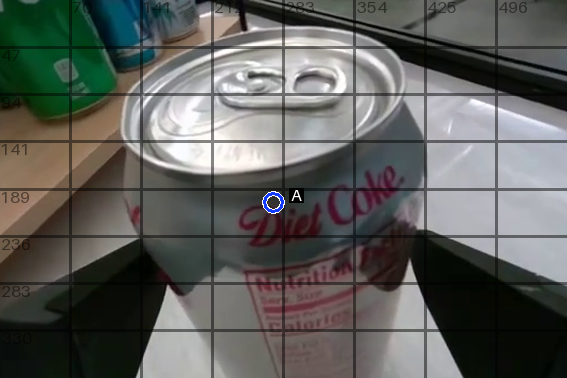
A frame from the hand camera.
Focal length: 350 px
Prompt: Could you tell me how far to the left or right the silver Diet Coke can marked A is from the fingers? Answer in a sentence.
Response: It's 0.8 cm to the left.

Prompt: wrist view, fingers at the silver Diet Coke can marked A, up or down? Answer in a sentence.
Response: Move the hand up.

